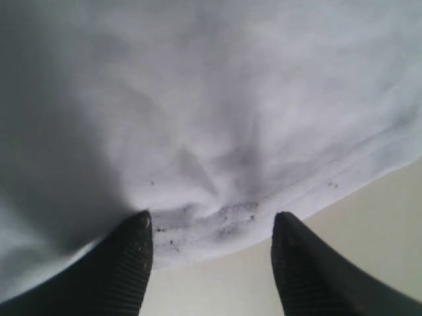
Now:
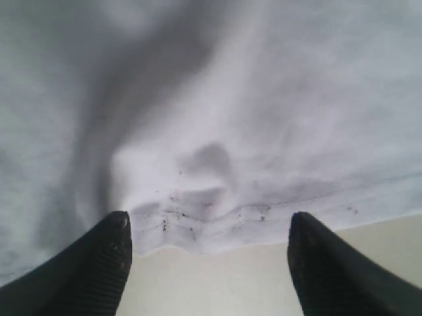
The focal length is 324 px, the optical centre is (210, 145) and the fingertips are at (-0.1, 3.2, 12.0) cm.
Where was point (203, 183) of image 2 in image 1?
[178, 190]
